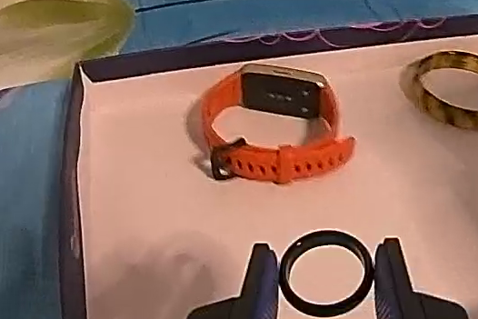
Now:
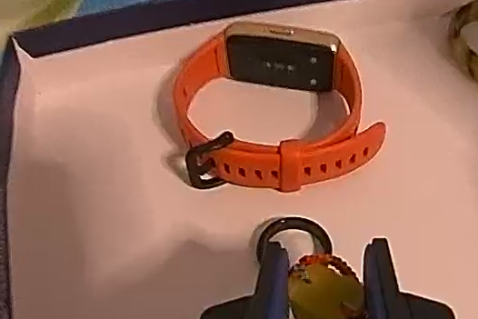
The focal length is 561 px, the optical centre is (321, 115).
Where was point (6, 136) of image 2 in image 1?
[76, 138]
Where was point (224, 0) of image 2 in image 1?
[240, 47]
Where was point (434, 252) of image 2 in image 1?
[388, 229]
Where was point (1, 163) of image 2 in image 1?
[72, 157]
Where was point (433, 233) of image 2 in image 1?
[387, 216]
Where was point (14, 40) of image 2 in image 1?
[79, 67]
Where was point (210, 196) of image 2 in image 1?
[226, 187]
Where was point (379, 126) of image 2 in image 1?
[351, 139]
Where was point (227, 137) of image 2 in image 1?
[240, 141]
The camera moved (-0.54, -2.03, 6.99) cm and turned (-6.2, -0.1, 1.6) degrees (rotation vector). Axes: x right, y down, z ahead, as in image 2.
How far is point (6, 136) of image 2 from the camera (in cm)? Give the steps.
Same point in image 1: (76, 138)
Lens distortion: too large to triangulate
Depth by eye ≈ 16.5 cm
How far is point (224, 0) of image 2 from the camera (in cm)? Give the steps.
Same point in image 1: (240, 47)
Lens distortion: small
With the camera's turn undone = (240, 47) rotated by (6.2, 0.1, -1.6) degrees = (237, -13)
Parallax in x = 237 - 224 = 13 px
Pixels from centre = 237 - 321 = -84 px
Depth = (focal length * move right - pixels from centre * move ahead) / parallax = (561 * (-0.54) - (-84) * 6.99) / 13 = (-302.94 - (-587.16)) / 13 = 284.22 / 13 = 21.9 cm
